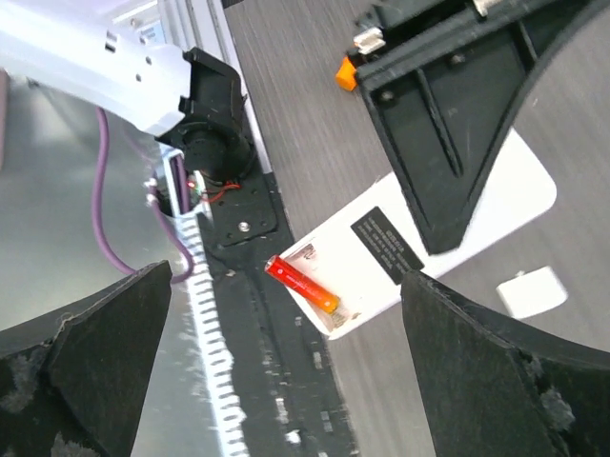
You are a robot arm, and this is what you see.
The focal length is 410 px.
How far must the end effector move forward until its tips are level with the orange-red battery located at [279, 268]? Roughly is fine. Write numbers in words.
four centimetres
Is my end effector aligned on the orange-red battery located at [279, 268] inside 2 centimetres? (Y/N)
N
